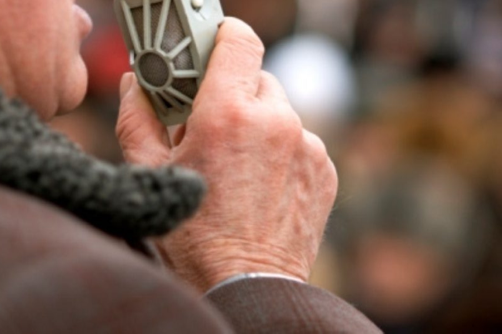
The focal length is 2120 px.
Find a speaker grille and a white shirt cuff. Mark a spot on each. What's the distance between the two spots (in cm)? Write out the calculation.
Speaker grille: pixel (162, 52), depth ≈ 97.5 cm
White shirt cuff: pixel (252, 277), depth ≈ 93.4 cm
Offset across the image ≈ 10.9 cm
Depth offset = 97.5 - 93.4 = 4.1 cm
Straight-line distance = √(offset across the image² + depth offset²) = √(10.9² + 4.1²) = 11.6 cm
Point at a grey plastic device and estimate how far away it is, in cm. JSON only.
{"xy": [170, 36], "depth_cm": 98.0}
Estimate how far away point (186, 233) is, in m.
0.965
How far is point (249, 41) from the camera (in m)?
0.995
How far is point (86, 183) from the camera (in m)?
0.807
